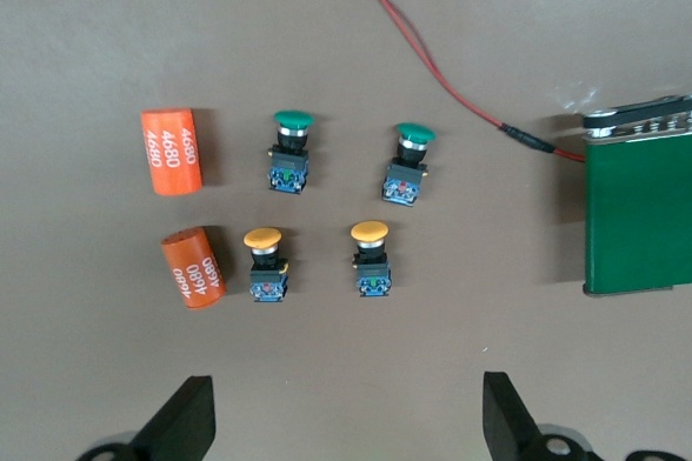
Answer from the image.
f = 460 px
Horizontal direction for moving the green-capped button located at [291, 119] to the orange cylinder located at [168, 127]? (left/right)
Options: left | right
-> left
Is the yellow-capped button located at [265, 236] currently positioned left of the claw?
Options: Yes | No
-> Yes
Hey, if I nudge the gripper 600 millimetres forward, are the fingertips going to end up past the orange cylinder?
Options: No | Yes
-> Yes
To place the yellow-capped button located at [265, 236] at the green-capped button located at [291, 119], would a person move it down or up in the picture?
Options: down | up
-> up
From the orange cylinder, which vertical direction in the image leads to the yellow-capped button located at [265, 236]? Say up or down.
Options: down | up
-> down
